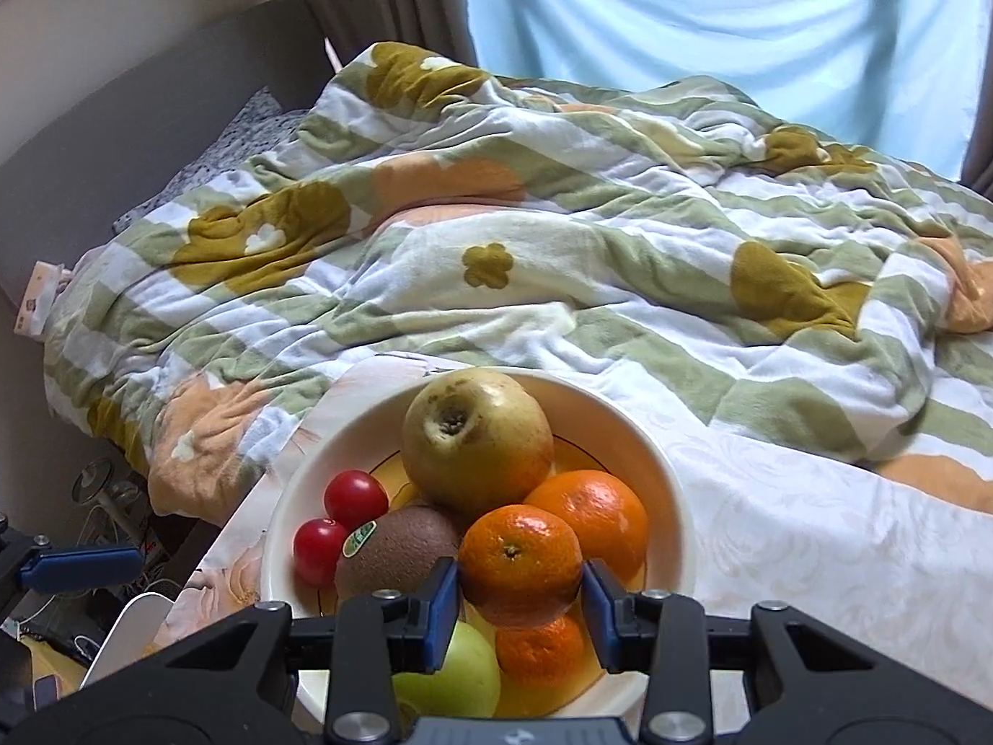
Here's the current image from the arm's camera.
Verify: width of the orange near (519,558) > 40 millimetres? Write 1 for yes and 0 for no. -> 0
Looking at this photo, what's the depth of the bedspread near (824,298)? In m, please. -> 0.521 metres
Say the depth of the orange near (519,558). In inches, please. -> 4.9 inches
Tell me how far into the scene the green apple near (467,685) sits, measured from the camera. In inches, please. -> 7.0 inches
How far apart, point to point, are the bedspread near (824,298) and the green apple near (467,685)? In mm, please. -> 561 millimetres
